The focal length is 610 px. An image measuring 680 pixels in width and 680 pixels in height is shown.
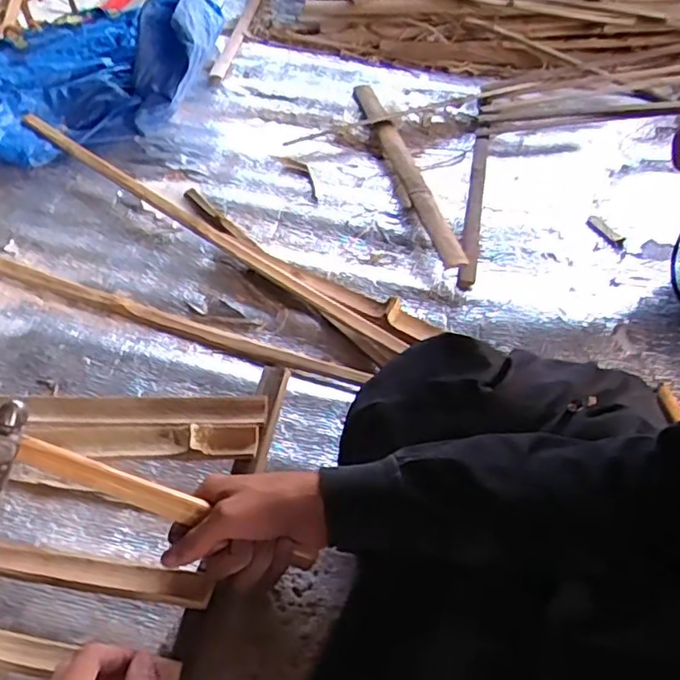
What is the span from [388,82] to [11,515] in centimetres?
94.7

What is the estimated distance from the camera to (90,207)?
900 mm

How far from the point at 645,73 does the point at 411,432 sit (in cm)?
92.0

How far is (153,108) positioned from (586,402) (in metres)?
0.81

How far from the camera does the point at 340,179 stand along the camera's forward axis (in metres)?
0.96

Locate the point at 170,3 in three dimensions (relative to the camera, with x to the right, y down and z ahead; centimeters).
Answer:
(-28.2, -56.1, 98.3)

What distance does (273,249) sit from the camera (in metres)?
0.88

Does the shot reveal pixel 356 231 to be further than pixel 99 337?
Yes

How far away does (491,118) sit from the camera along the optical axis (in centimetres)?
106.6

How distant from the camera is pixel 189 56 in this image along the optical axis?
981mm

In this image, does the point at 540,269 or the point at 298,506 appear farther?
the point at 540,269

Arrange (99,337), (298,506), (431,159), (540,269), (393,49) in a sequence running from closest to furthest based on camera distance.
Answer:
(298,506) → (99,337) → (540,269) → (431,159) → (393,49)

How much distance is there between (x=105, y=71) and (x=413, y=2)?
2.076ft

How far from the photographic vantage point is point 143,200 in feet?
2.91

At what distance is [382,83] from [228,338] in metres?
0.64

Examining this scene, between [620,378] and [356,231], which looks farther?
[356,231]

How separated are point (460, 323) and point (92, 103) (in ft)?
2.32

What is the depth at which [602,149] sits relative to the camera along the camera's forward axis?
1028 mm

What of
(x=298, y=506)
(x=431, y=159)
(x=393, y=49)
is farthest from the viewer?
(x=393, y=49)

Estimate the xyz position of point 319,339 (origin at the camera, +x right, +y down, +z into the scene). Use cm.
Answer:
(-2.8, -0.1, 78.6)

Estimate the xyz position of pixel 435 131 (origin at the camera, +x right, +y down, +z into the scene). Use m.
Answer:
(0.167, -0.366, 1.064)

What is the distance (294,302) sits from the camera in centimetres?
80.6

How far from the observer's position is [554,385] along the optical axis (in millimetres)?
557
